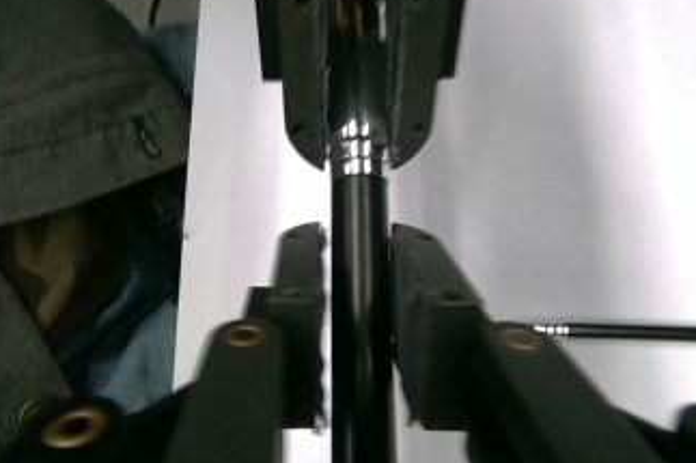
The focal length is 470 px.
Q: What's the grasp width for the silver ferrule near (356, 145)?
A: approximately 1.2 cm
